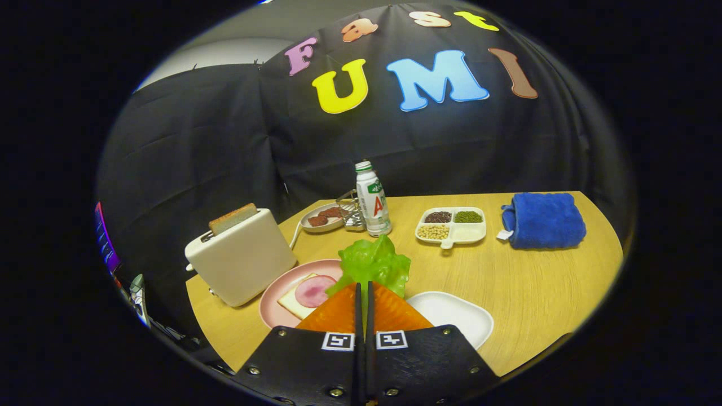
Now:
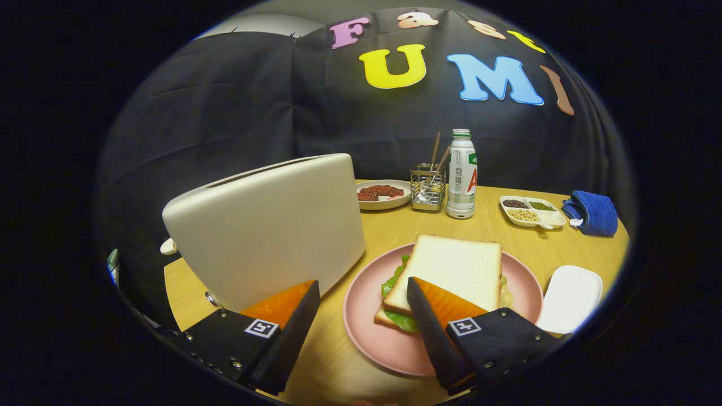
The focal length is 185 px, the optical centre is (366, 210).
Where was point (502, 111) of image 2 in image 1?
[443, 116]
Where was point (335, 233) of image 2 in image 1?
[265, 257]
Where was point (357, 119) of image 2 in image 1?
[319, 145]
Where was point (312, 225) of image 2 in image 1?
[249, 254]
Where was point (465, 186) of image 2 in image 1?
[370, 212]
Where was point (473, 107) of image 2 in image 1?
[414, 118]
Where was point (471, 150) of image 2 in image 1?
[371, 180]
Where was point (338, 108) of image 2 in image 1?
[303, 136]
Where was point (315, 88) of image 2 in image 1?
[283, 119]
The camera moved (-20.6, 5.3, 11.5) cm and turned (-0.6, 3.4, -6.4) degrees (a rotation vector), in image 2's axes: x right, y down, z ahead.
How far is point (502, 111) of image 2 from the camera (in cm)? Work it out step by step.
In image 1: (443, 116)
Lens distortion: too large to triangulate
Depth ≈ 45.1 cm
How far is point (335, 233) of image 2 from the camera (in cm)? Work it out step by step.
In image 1: (265, 257)
Lens distortion: too large to triangulate
Depth ≈ 20.7 cm
